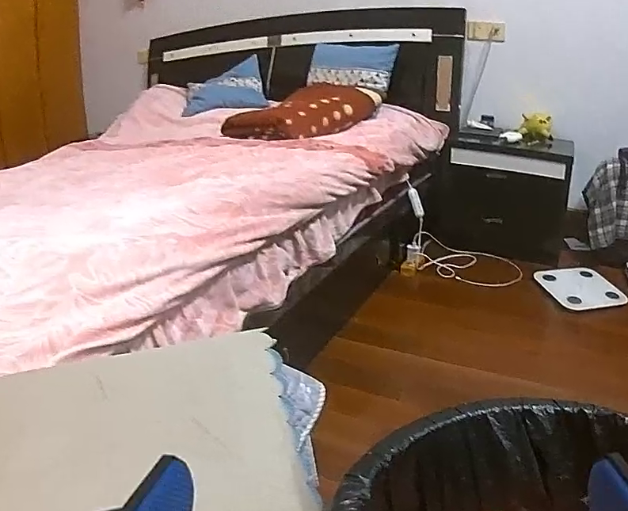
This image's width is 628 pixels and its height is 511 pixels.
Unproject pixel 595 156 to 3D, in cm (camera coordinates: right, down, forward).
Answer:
(120.0, -47.6, 185.3)

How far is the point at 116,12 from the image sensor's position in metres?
2.938

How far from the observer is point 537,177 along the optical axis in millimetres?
1683

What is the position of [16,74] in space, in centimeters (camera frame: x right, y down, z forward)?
(-213.4, -133.5, 280.8)

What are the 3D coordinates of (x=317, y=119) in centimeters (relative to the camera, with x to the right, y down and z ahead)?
(0.1, -49.0, 171.1)

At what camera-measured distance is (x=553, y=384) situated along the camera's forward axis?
1.138m

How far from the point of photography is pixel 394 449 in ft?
1.141

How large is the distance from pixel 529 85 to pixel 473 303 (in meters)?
1.074

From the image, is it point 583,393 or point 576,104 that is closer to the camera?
point 583,393

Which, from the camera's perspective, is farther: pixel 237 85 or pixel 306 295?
pixel 237 85

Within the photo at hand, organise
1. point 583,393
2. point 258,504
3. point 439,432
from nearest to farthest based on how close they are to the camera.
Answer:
point 258,504 → point 439,432 → point 583,393

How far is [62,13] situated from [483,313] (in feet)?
11.616

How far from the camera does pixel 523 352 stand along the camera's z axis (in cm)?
127.8

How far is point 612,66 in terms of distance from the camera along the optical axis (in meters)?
1.687

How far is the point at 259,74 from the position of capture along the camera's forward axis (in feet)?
7.994

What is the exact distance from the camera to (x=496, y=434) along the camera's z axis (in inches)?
15.10

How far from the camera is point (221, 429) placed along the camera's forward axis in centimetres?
40.8

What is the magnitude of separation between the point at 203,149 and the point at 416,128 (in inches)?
33.37

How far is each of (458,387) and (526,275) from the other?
0.743 metres

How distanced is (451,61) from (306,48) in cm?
72.0

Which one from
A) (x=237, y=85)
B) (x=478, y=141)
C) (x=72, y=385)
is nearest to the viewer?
(x=72, y=385)

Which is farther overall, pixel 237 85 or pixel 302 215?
pixel 237 85

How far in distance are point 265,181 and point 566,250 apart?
4.633 feet
